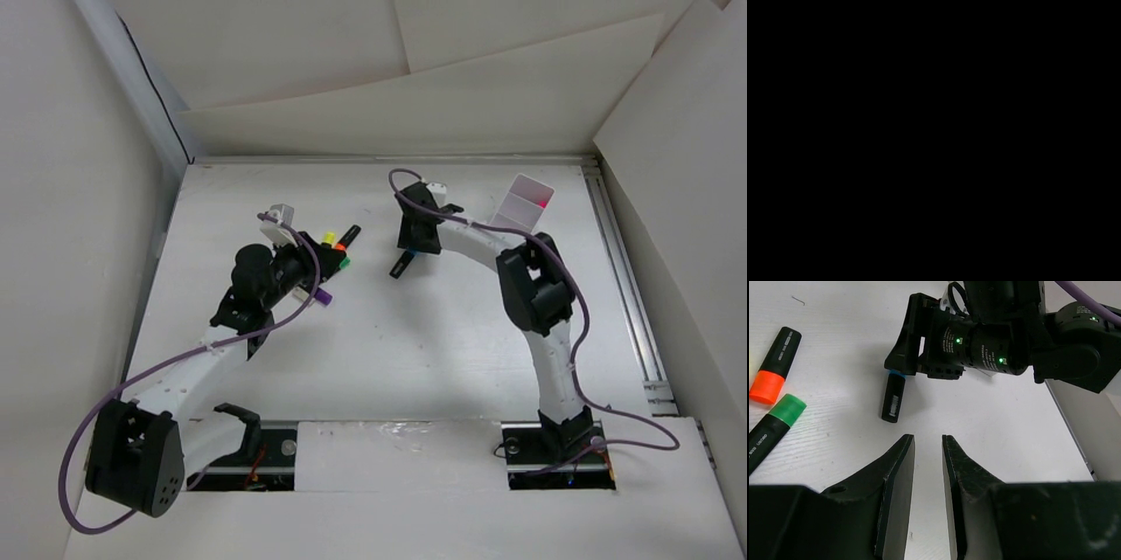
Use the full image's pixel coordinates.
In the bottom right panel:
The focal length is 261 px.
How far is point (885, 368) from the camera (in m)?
0.402
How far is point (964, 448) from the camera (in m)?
0.440
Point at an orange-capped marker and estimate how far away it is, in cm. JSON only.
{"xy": [766, 386], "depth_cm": 27.6}
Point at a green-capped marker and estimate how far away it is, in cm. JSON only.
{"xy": [787, 412], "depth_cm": 27.8}
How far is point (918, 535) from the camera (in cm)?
33.3
